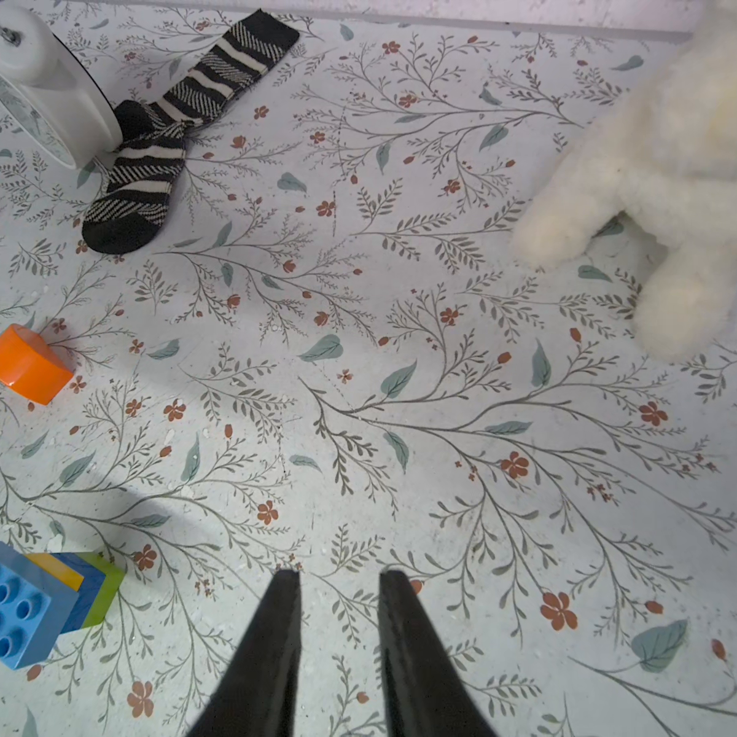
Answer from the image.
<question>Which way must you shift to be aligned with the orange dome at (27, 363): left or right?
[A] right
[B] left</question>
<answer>B</answer>
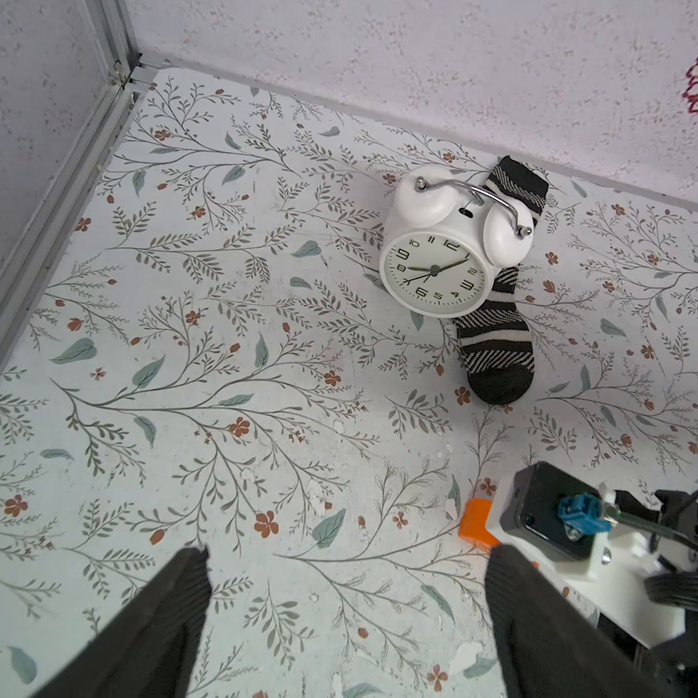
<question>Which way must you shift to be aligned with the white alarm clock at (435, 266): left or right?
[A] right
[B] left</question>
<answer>A</answer>
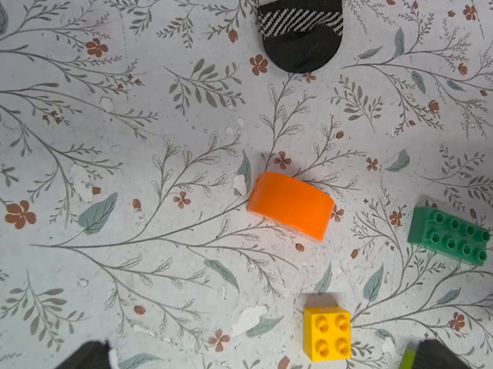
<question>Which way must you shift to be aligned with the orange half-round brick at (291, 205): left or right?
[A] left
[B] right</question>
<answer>B</answer>
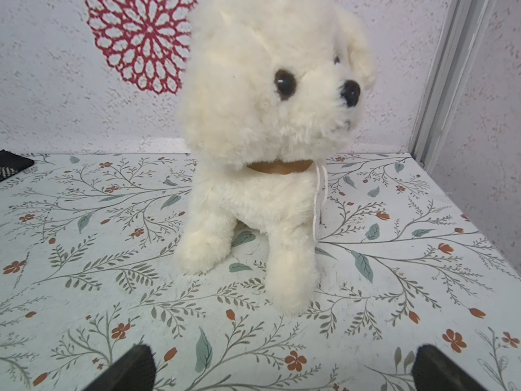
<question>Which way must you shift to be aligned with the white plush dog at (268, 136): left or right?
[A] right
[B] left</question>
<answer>B</answer>
